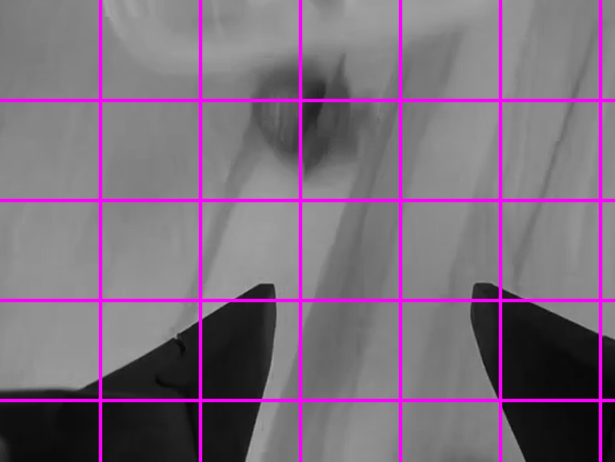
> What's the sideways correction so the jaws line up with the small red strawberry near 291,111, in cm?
left 2.7 centimeters
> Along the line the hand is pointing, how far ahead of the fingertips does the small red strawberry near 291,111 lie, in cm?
around 5.7 centimeters
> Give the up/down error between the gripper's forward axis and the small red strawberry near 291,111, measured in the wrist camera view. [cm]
up 4.5 centimeters
